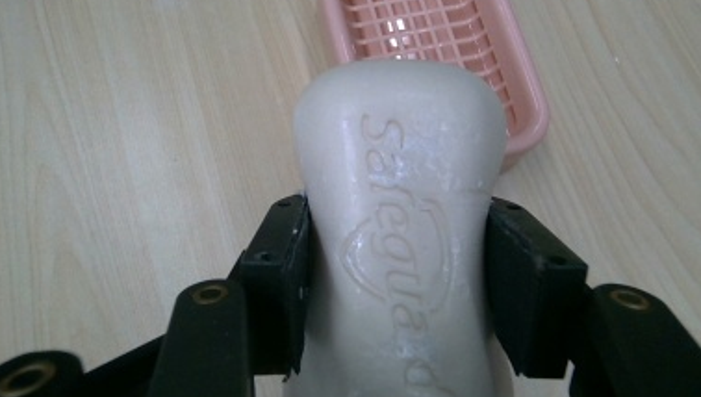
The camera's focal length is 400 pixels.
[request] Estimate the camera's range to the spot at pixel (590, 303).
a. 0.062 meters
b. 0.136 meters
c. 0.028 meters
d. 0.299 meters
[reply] a
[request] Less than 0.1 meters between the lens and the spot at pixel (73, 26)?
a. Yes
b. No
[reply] b
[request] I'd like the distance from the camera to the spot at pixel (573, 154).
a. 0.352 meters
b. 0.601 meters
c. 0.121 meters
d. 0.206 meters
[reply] d
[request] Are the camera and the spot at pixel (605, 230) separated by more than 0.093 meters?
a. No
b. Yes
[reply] b
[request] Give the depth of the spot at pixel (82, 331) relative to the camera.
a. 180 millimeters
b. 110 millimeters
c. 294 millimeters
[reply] a
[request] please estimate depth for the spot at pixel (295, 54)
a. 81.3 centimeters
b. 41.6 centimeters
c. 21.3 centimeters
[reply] c
